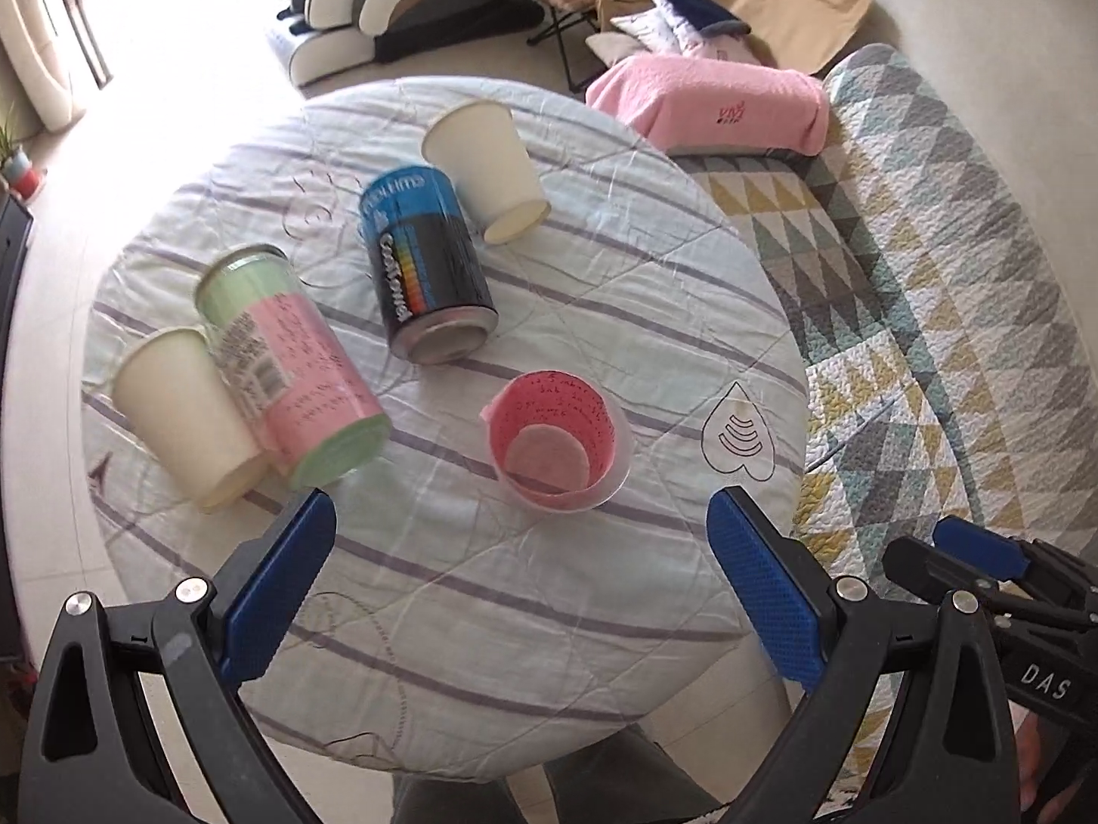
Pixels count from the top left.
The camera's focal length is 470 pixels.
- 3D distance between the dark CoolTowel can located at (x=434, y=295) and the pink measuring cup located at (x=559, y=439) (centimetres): 11.4
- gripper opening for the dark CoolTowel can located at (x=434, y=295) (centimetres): 6.0
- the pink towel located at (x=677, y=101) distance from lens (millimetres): 748
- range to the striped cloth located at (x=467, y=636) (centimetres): 22.5
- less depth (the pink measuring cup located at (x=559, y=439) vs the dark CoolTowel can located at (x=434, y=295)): dark CoolTowel can
